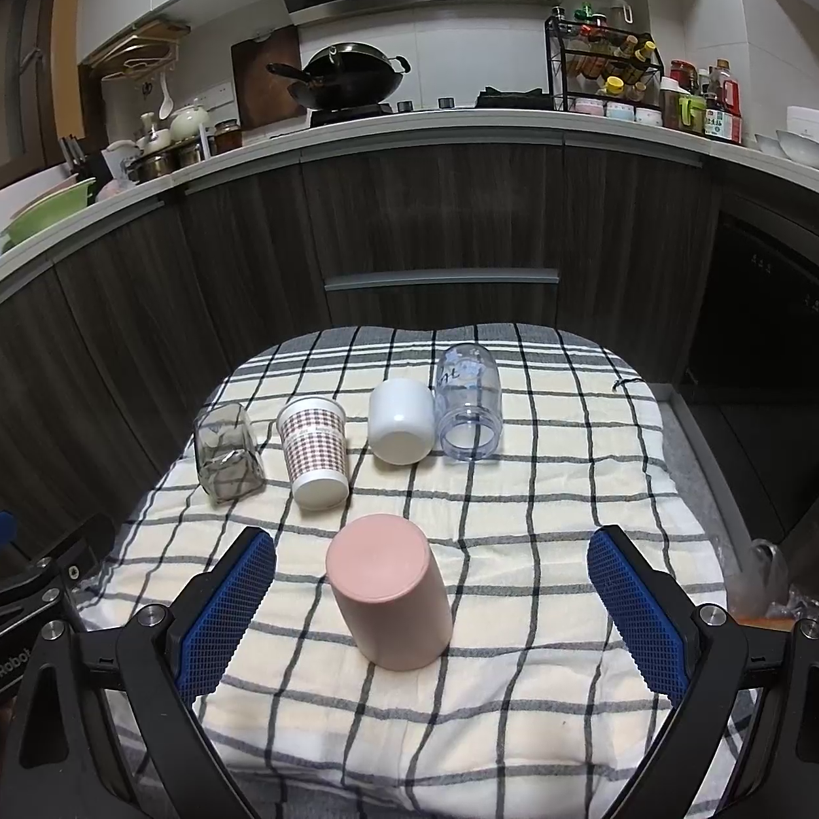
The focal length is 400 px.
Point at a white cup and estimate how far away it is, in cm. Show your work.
Pixel: (401, 415)
Endpoints: (401, 378), (401, 465)
Size in the image = 465 - 378 = 87 px
Actual size: about 8.4 cm
Distance = focal length * actual size / size in the image = 400 * 8.4 / 87 = 38.6 cm
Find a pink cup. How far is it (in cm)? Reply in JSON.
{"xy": [386, 584], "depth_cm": 19.0}
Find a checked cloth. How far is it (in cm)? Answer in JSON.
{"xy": [536, 714], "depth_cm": 20.8}
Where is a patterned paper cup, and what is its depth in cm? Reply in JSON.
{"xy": [311, 424], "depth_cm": 36.0}
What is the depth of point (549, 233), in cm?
83.7
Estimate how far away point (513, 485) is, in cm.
36.9
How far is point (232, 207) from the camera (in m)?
0.819
